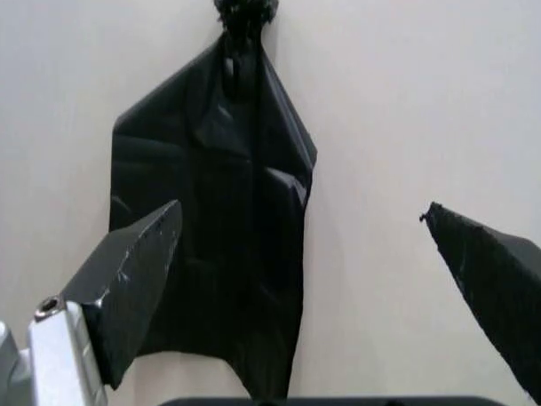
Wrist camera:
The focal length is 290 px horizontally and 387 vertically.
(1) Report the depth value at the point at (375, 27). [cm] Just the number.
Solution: 37.9
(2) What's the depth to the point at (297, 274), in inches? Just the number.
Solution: 12.9
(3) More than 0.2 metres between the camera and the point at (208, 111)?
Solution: yep
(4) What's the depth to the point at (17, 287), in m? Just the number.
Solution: 0.483
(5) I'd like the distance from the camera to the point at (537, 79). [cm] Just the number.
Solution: 35.2
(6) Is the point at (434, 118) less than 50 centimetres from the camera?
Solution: yep
